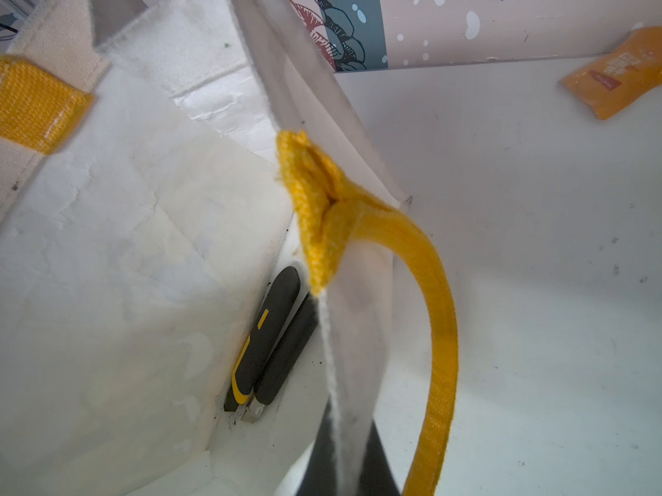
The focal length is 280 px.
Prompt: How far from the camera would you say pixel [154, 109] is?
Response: Around 0.171 meters.

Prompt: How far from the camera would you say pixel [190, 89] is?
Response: Around 0.136 meters.

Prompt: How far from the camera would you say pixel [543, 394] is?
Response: Around 0.216 meters.

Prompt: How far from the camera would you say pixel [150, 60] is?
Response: Around 0.122 meters.

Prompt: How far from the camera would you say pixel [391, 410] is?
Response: Around 0.251 meters.

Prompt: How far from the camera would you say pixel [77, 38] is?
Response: Around 0.131 meters.

